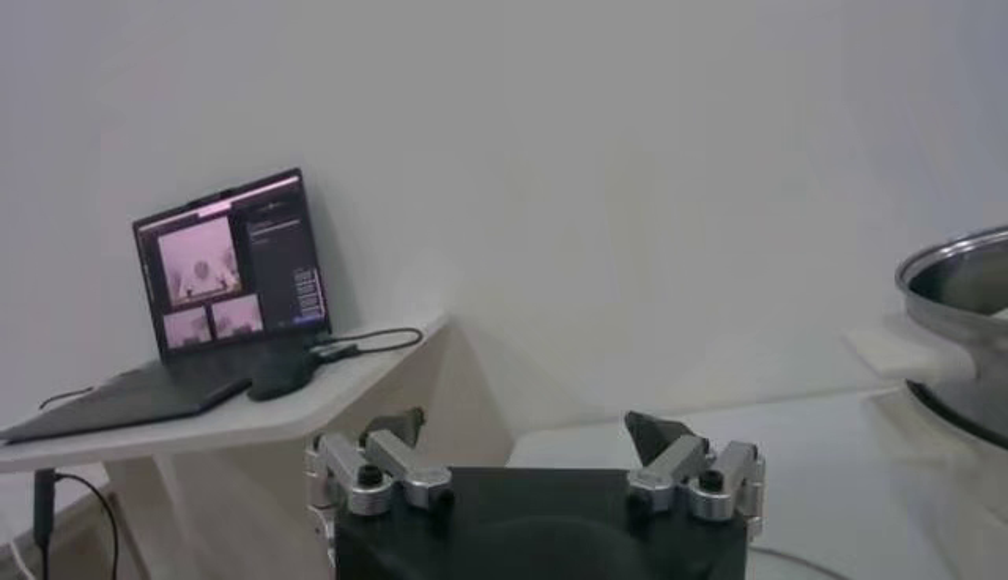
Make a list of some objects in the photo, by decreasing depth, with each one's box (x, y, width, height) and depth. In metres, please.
black laptop: [0, 169, 331, 274], 0.816 m
metal cooking pot: [896, 227, 112, 221], 0.391 m
black cable: [907, 381, 101, 68], 0.333 m

